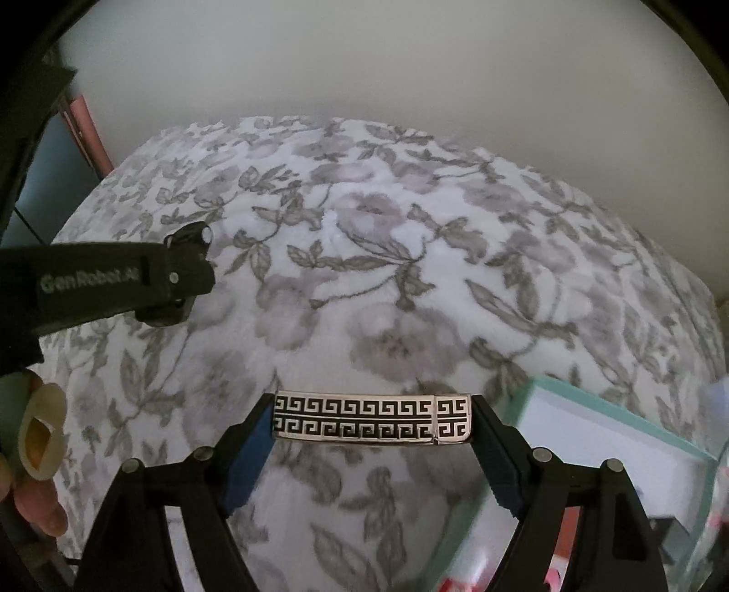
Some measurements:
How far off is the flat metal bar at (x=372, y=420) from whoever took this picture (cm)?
10.1
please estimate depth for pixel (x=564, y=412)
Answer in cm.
14.5
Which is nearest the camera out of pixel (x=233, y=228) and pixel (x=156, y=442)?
pixel (x=156, y=442)
